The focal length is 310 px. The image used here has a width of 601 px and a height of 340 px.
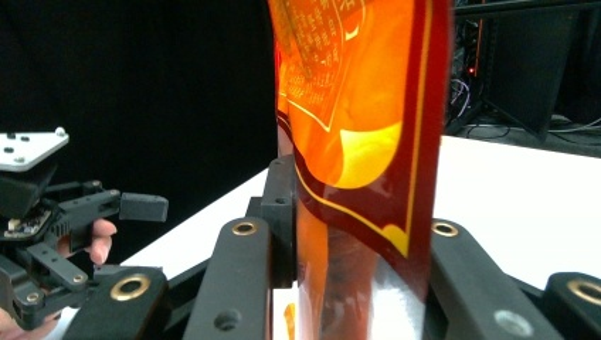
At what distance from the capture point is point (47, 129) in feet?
2.682

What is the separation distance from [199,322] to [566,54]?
162.2cm

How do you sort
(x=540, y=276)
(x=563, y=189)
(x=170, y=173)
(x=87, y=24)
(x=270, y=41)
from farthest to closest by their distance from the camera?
(x=270, y=41)
(x=170, y=173)
(x=87, y=24)
(x=563, y=189)
(x=540, y=276)

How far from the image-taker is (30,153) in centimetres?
19.5

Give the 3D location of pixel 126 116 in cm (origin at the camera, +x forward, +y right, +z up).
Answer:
(93.0, -52.3, 16.5)

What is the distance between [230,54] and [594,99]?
5.851 ft

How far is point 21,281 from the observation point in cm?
17.4

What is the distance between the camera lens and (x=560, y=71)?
1.217m

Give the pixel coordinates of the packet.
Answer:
(355, 106)

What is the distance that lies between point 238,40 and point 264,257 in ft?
3.989

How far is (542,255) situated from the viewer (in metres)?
0.258

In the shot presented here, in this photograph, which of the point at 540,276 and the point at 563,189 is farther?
the point at 563,189

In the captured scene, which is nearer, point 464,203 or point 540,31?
point 464,203

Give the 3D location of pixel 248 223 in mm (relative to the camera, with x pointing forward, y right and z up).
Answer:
(80, -13, -14)

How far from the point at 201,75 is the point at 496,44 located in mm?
1533

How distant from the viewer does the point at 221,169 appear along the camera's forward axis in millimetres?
1196

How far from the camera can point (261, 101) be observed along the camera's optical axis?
1.282 m

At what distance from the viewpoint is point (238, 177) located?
4.143 ft
